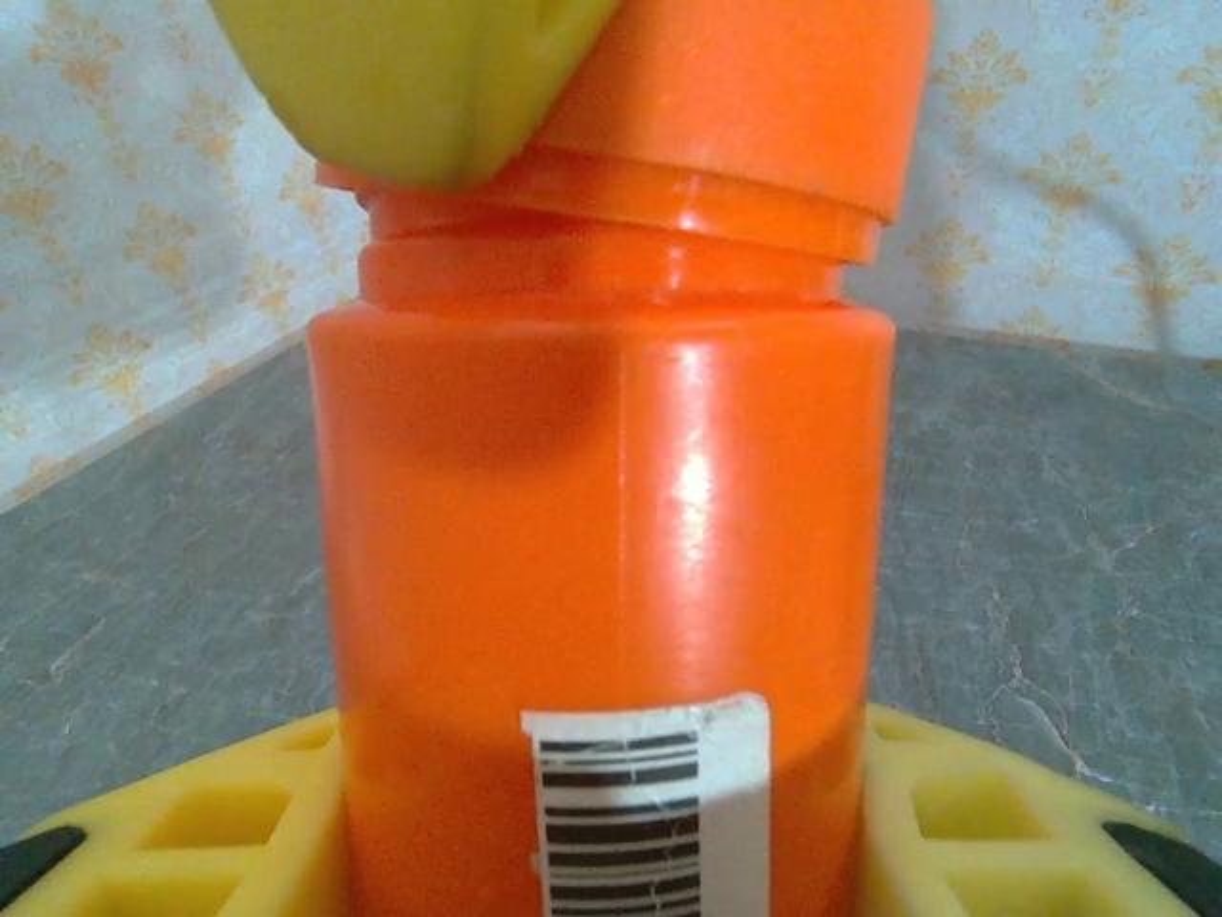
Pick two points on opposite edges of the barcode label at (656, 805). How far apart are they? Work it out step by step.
Actual size ~ 1.8 cm
Opposite edges: (537, 805), (768, 805)
Apparent size = 768 - 537 = 231 px
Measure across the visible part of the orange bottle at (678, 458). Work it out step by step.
Actual size ~ 4.4 cm
Opposite edges: (321, 458), (883, 458)
Apparent size = 883 - 321 = 562 px
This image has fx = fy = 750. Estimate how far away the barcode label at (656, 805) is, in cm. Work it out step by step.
Distance = focal length * actual size / apparent size = 750 * 1.8 / 231 = 5.8 cm
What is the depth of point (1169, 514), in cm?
36.7
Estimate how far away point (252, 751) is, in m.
0.074
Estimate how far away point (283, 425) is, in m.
0.505
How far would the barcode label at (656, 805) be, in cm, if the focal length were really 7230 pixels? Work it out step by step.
Distance = focal length * actual size / apparent size = 7230 * 1.8 / 231 = 56.3 cm
